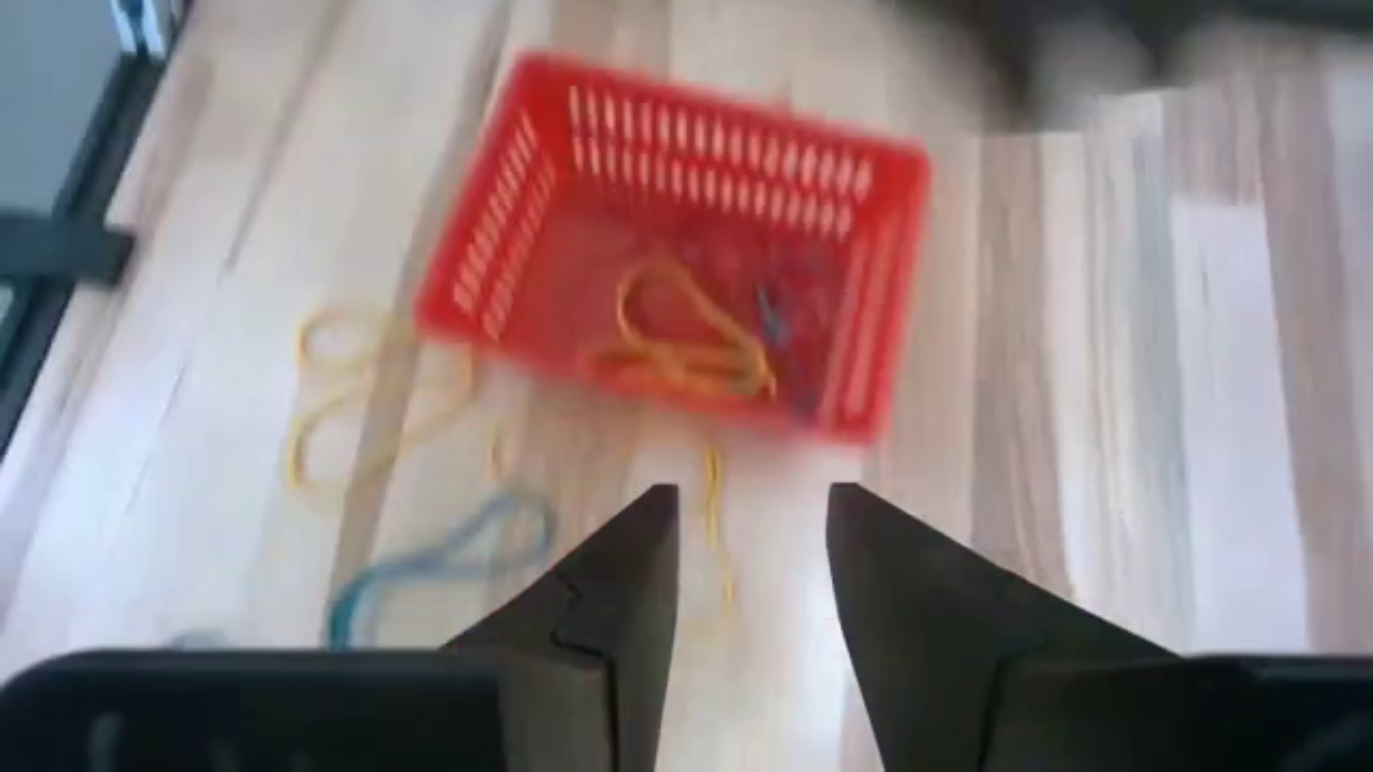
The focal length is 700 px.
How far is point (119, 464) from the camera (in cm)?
25.5
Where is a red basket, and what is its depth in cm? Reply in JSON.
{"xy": [631, 172], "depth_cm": 28.2}
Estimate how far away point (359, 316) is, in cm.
27.5
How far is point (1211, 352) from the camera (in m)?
0.290
